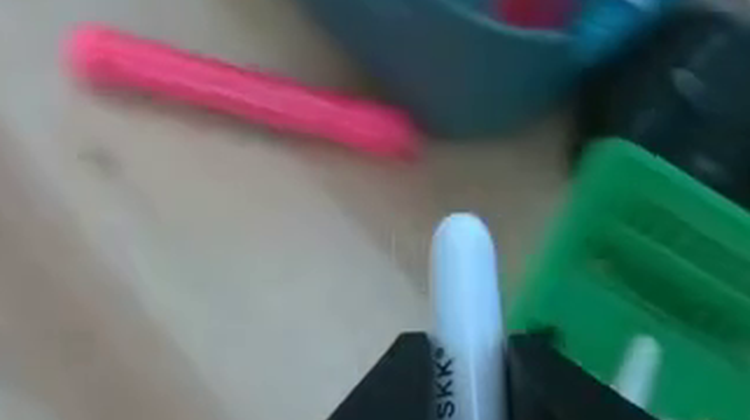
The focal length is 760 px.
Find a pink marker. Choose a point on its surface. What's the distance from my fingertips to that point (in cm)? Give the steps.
Where the fingertips would meet: at (472, 361), depth ~ 10.9 cm
Pink marker: at (127, 64), depth ~ 25.4 cm
Ahead = object depth - fingertip depth = 25.4 - 10.9 = 14.5 cm
Right of the fingertips ~ -10.1 cm
Down from the fingertips ~ -7.5 cm
Total distance = sqrt(ahead**2 + right**2 + down**2) = sqrt(14.5**2 + (-10.1)**2 + (-7.5)**2) = 19.2 cm
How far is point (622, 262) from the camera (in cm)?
24.6
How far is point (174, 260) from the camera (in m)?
0.241
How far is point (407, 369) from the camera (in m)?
0.092
